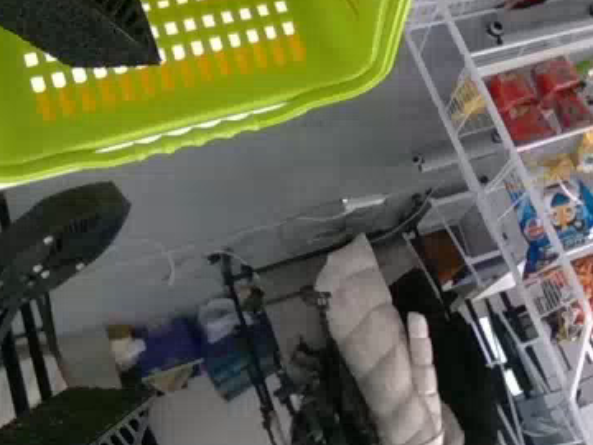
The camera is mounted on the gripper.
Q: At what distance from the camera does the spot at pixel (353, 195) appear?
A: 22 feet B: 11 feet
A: B
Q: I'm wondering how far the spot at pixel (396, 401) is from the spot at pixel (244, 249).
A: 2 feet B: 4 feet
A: B
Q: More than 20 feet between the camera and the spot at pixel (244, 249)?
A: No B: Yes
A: A
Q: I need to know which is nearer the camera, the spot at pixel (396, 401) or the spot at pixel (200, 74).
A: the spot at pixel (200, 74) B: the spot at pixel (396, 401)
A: A
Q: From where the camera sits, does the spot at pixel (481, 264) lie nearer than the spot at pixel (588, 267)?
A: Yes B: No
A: B
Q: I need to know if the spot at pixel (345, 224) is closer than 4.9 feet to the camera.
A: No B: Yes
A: A
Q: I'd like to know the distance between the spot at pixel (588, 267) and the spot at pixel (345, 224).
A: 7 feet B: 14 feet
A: A
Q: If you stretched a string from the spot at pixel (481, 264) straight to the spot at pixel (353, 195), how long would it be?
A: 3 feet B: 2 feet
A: A
